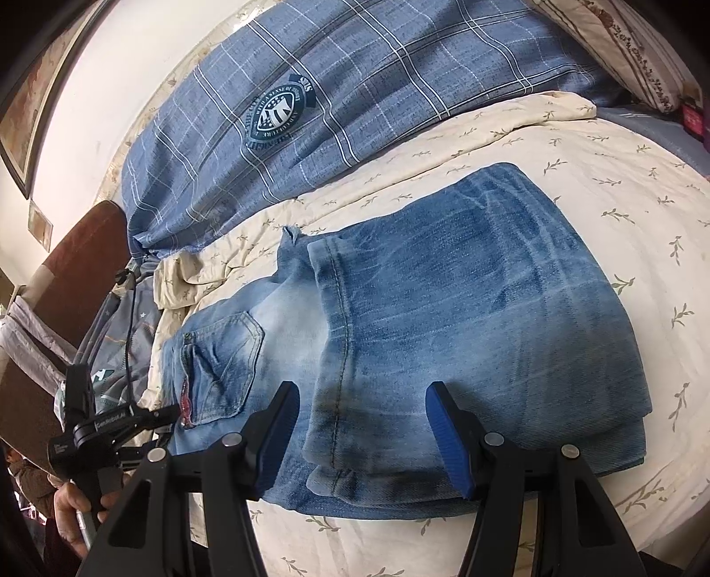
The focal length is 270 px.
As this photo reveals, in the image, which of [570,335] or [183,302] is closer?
[570,335]

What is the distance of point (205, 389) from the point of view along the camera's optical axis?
19.9cm

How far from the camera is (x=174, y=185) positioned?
475 millimetres

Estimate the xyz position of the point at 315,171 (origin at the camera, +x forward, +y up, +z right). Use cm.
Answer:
(39.2, 22.6, -7.0)

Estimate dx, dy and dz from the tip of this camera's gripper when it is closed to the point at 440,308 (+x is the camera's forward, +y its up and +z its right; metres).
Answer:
(0.016, 0.038, 0.043)

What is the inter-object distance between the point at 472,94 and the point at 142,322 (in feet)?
2.330

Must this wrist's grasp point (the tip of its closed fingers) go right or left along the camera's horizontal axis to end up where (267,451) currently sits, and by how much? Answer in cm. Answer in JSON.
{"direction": "left", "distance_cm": 3.0}

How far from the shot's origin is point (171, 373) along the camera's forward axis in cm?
25.2

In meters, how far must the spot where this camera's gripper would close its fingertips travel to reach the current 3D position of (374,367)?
0.025

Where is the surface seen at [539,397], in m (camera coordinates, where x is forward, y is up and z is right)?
(0.093, -0.036, 0.076)

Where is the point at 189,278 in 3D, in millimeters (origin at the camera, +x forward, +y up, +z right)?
(448, 64, -326)

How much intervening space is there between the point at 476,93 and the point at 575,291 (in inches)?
14.12

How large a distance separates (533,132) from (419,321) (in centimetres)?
25.1

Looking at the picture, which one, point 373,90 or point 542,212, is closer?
point 542,212

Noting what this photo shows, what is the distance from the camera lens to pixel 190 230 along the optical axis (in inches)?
18.81

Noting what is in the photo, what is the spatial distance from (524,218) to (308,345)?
16.5cm

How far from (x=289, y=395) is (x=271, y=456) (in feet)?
0.106

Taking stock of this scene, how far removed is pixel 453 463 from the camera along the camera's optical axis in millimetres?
75

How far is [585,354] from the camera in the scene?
84 millimetres

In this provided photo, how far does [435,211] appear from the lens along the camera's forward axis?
6.22 inches

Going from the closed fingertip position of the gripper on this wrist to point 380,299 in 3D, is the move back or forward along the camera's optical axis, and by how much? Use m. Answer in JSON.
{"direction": "forward", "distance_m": 0.041}

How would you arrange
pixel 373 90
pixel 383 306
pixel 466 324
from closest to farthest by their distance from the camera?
pixel 466 324
pixel 383 306
pixel 373 90

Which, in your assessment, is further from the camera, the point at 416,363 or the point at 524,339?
the point at 416,363

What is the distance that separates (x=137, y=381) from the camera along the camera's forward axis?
354 mm

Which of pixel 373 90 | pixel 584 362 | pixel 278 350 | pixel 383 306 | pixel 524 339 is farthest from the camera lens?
pixel 373 90

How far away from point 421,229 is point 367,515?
16.6 centimetres

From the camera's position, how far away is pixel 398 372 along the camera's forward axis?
14.5cm
